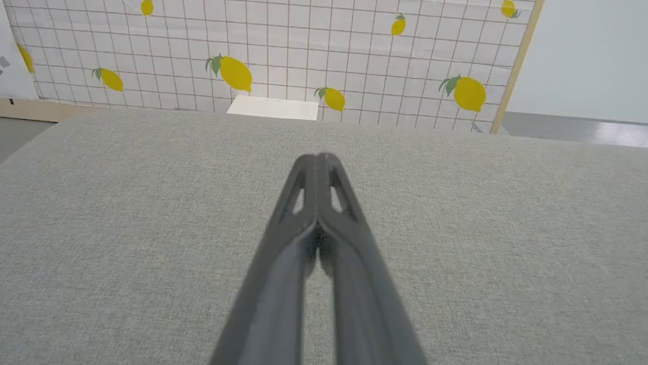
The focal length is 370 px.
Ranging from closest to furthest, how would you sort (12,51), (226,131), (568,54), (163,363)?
(163,363)
(226,131)
(12,51)
(568,54)

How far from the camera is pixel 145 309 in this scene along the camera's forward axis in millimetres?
231

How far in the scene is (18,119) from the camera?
1.08m

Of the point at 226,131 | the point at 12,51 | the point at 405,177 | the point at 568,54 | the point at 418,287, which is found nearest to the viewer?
the point at 418,287

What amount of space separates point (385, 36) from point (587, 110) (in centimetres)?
75.9

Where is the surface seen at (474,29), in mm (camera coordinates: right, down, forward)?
(353, -358, 847)

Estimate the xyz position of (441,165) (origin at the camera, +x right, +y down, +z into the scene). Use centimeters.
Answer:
(11.8, -1.8, 38.0)

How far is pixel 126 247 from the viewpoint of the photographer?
0.27 metres

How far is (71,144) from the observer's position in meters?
0.39

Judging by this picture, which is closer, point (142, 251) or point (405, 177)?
point (142, 251)

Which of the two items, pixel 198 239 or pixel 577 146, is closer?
pixel 198 239

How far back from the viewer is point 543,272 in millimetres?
276

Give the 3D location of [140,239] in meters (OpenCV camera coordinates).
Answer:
(-0.137, 0.042, 0.274)

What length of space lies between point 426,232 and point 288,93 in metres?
0.74

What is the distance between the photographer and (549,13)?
38.80 inches

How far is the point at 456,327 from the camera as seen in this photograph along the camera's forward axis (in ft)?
0.78

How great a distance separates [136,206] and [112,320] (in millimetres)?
106

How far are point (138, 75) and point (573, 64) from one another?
4.095ft

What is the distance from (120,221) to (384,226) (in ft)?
0.69

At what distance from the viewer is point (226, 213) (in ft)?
0.98

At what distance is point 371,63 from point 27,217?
2.575 ft

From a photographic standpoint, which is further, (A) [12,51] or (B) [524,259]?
(A) [12,51]

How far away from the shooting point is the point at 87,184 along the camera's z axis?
32.6 cm
